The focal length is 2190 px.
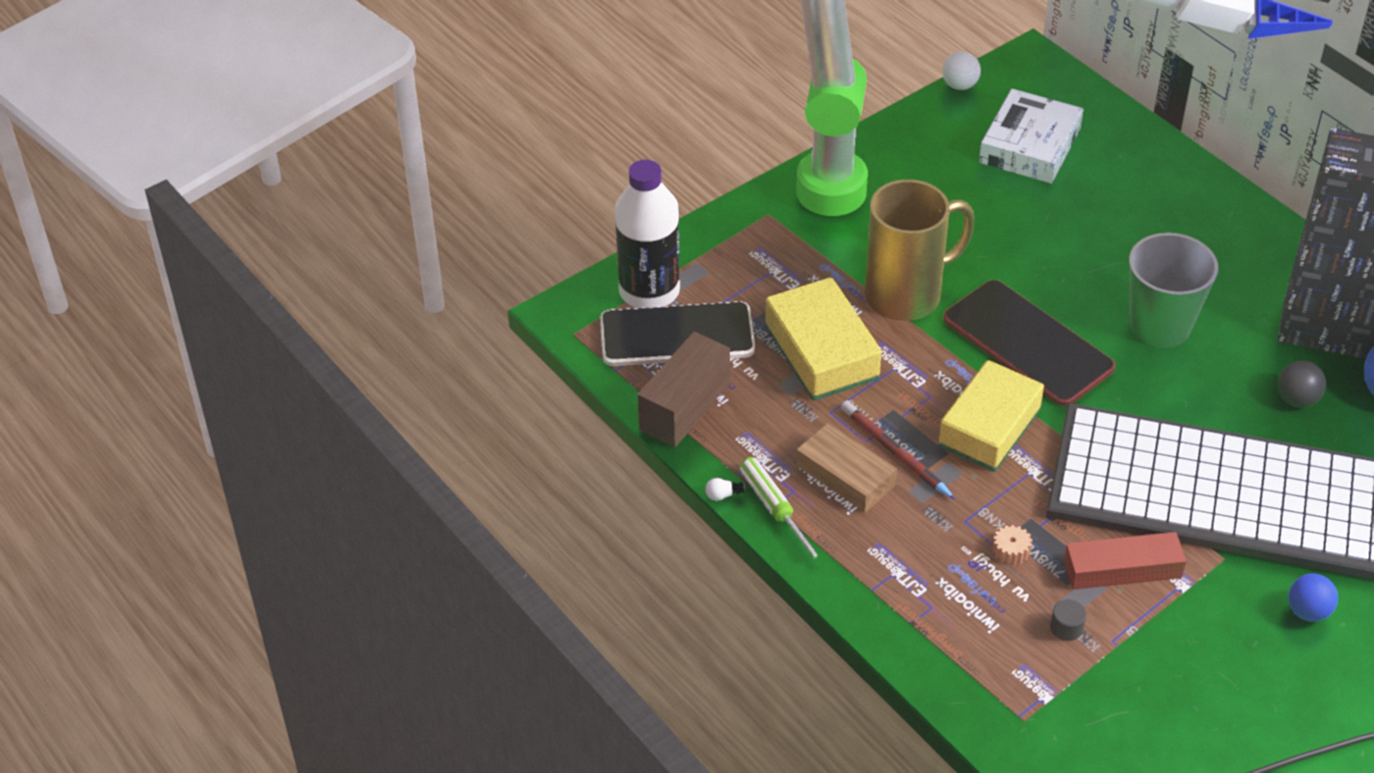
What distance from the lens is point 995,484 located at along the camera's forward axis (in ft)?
6.400

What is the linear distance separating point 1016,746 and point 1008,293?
0.508m

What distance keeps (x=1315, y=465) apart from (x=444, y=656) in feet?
2.624

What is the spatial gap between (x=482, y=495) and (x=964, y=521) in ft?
3.548

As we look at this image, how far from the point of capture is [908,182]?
2.052 m

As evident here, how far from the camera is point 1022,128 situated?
2234 millimetres

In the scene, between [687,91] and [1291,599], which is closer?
[1291,599]

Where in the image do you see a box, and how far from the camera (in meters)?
[1030,135], 2.226 meters

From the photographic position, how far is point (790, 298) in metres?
2.056

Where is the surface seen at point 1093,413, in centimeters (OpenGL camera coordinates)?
(36.8, -2.4, -198.4)

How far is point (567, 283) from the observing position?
213.1cm

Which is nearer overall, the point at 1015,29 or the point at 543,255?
the point at 543,255

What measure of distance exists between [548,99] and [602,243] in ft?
1.111

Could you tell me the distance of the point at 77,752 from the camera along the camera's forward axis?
102.89 inches

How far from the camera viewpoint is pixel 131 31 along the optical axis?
280.6 centimetres

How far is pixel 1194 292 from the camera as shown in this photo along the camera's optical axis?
1.996 meters

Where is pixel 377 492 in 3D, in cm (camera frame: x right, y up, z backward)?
(-22.8, -7.8, -161.2)

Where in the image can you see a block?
(684, 388)

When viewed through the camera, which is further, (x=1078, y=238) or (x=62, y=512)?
(x=62, y=512)
